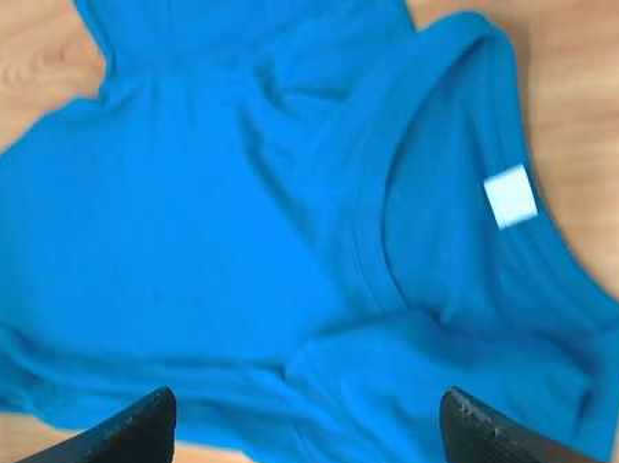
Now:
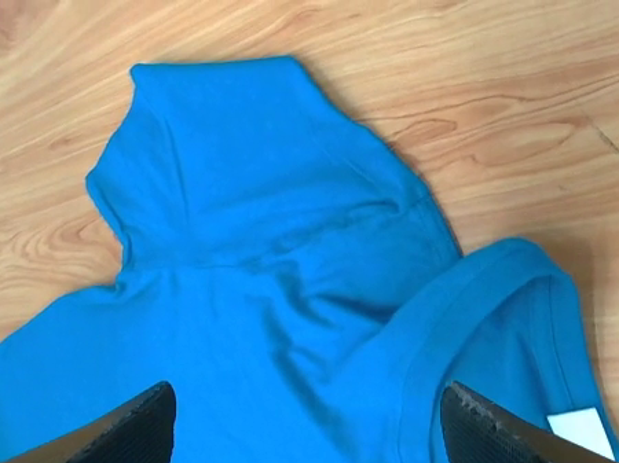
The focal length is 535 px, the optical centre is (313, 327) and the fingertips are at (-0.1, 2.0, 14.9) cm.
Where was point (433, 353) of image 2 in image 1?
[386, 130]
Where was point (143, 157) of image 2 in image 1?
out of view
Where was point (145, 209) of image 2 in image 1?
[130, 20]
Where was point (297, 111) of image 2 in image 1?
out of view
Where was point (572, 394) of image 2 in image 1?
[505, 156]
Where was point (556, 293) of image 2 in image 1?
[497, 57]
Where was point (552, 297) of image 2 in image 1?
[493, 62]
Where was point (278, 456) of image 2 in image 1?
[243, 253]
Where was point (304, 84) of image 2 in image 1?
out of view
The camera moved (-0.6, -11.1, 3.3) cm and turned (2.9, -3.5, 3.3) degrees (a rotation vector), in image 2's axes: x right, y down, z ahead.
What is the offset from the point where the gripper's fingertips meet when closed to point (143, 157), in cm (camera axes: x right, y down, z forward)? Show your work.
Same point in image 1: out of view, so can't triangulate
Estimated depth ≈ 34.7 cm
Right of the camera = (x − centre x) × depth ÷ focal length = (143 − 313) × 34.7 ÷ 535 = -11.0 cm
Down from the camera = (y − centre y) × depth ÷ focal length = (157 − 327) × 34.7 ÷ 535 = -11.0 cm
Offset = (right, down, depth) − fingertips = (-11.0, -11.0, 34.7) − (-0.1, 2.0, 14.9) = (-10.9, -13.0, 19.8) cm
Between the fingers? no
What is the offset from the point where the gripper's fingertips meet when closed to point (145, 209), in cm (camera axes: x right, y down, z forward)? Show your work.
Same point in image 1: (130, 20)
Lens distortion: small
Without the rotation = (130, 20) rotated by (-2.9, 3.5, -3.3) degrees = (154, 70)
Disparity in y = 70 − 209 = -139 px
Pixels from centre = 70 − 327 = -257 px
Depth = (focal length × move down − pixels from centre × move ahead) ÷ disparity = (535 × (-11.1) − (-257) × 3.3) ÷ (-139) = (-5938.5 − (-848.1)) ÷ (-139) = -5090.4 ÷ (-139) = 36.6 cm
Right of the camera = (x − centre x) × depth ÷ focal length = (145 − 313) × 36.6 ÷ 535 = -11.5 cm
Down from the camera = (y − centre y) × depth ÷ focal length = (209 − 327) × 36.6 ÷ 535 = -8.1 cm
Offset = (right, down, depth) − fingertips = (-11.5, -8.1, 36.6) − (-0.1, 2.0, 14.9) = (-11.4, -10.1, 21.7) cm
Between the fingers? no
